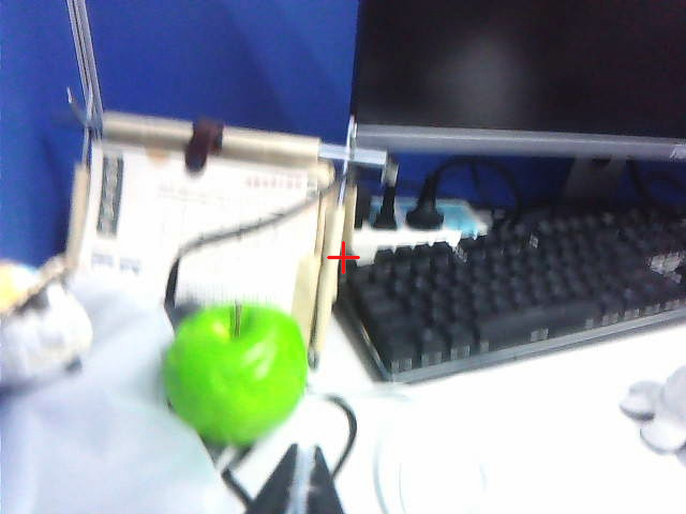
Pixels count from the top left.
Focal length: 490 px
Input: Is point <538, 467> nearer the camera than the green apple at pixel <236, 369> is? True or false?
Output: False.
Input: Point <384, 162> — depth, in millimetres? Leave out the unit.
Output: 333
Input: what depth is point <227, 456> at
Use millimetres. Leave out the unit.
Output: 279
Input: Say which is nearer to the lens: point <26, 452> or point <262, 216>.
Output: point <26, 452>
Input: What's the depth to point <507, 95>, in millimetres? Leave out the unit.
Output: 395
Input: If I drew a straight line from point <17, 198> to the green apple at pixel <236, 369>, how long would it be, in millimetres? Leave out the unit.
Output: 210
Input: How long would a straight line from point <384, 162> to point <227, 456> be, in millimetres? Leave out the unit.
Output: 209
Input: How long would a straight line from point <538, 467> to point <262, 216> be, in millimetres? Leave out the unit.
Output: 243
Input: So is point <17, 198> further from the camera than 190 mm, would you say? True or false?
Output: True.
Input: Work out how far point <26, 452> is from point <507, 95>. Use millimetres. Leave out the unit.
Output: 392
